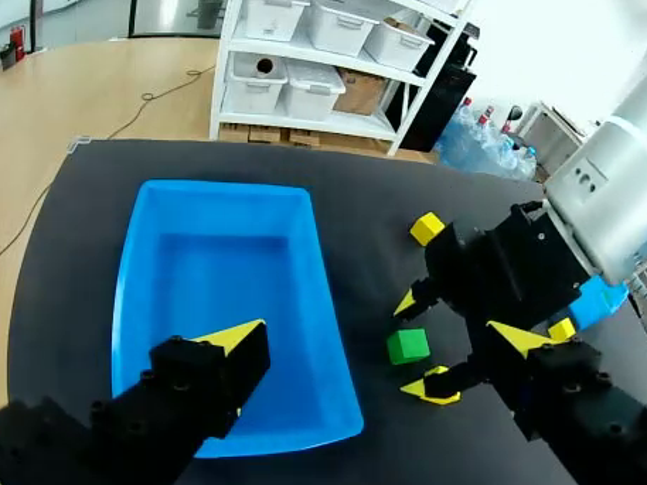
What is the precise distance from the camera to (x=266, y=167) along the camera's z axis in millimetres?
404

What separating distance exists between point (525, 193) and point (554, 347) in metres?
0.703

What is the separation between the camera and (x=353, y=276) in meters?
0.338

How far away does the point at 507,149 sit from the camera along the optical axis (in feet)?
4.993

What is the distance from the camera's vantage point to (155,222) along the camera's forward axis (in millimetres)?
274

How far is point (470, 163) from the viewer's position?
1725 millimetres

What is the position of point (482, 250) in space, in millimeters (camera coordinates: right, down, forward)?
(106, 7, 181)

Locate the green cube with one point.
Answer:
[407, 345]

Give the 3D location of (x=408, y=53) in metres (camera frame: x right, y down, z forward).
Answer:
(0.411, -0.992, 1.283)

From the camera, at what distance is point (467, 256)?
0.162 m

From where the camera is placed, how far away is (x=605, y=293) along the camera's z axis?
1.353 feet

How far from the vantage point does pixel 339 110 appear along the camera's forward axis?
5.569 ft

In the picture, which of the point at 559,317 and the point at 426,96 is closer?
the point at 559,317

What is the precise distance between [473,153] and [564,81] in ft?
4.822

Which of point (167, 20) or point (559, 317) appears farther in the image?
point (167, 20)

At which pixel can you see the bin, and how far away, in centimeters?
(221, 297), 27.8 centimeters

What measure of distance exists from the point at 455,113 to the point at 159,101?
6.551 ft

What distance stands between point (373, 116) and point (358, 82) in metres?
0.294

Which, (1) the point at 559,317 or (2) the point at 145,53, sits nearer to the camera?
(1) the point at 559,317
